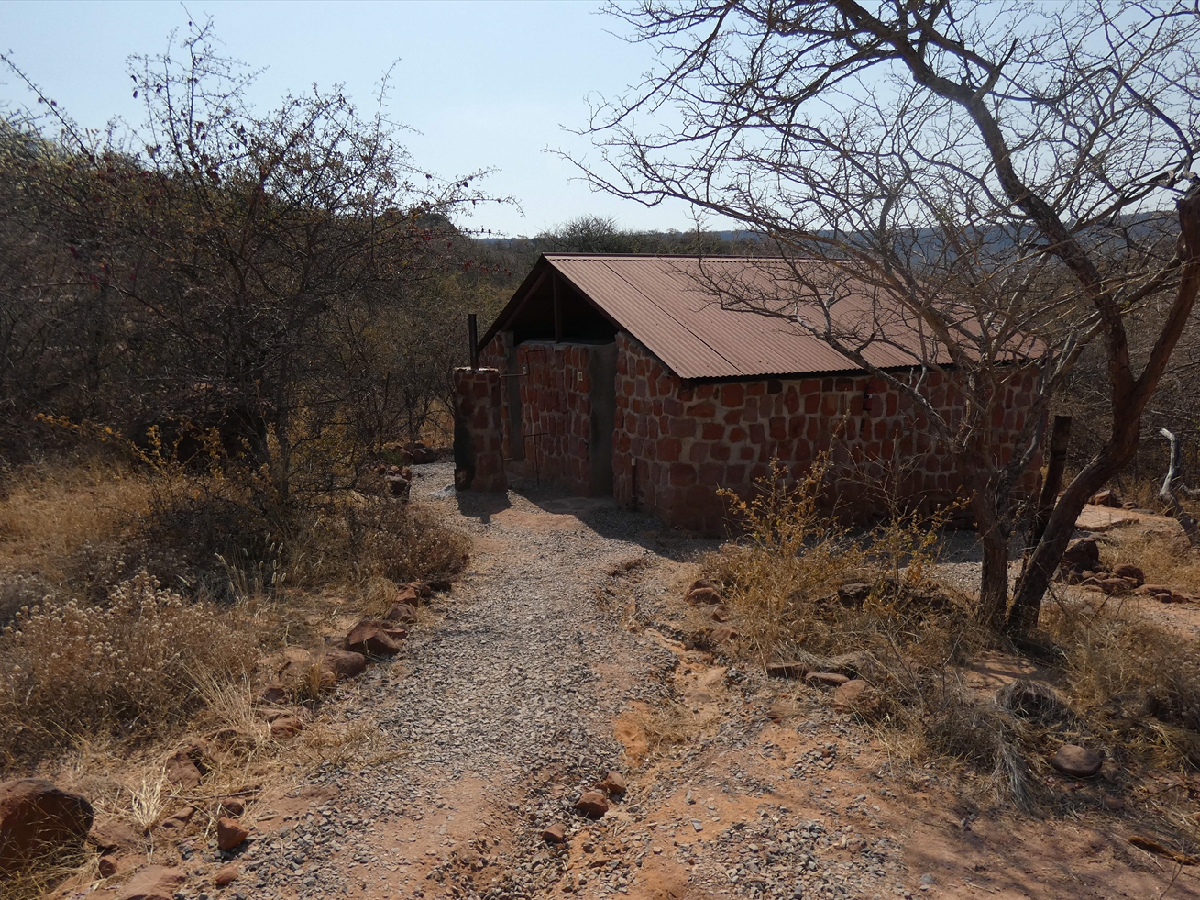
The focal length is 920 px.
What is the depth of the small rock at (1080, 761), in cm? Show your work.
Edges: (1052, 754), (1101, 767)
Physical span ≈ 24.5 cm
Span in pixels = √((1101 - 1052)² + (767 - 754)²) = 51 px
Distance from the camera = focal length × physical span / span in pixels = 920 × 24.5 / 51 = 442.0 cm
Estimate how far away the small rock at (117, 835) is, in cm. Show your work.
Edges: (88, 834), (140, 835)
Physical span ≈ 21.7 cm
Span in pixels = √((140 - 88)² + (835 - 834)²) = 52 px
Distance from the camera = focal length × physical span / span in pixels = 920 × 21.7 / 52 = 383.9 cm
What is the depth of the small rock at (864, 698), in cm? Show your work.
Edges: (834, 692), (888, 705)
Physical span ≈ 31.0 cm
Span in pixels = √((888 - 834)² + (705 - 692)²) = 56 px
Distance from the camera = focal length × physical span / span in pixels = 920 × 31.0 / 56 = 509.3 cm
